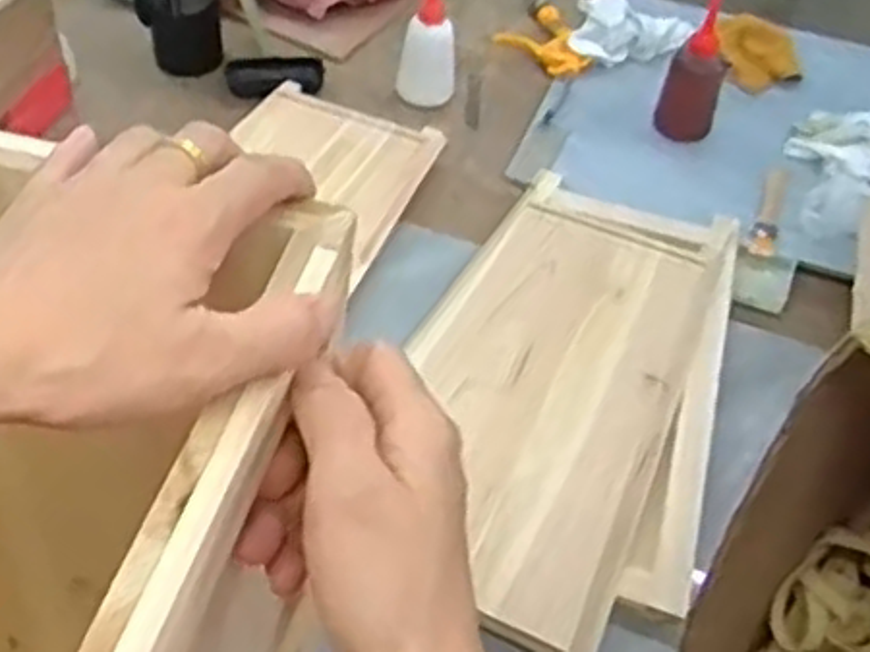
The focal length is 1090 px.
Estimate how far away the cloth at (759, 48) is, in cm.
127.1
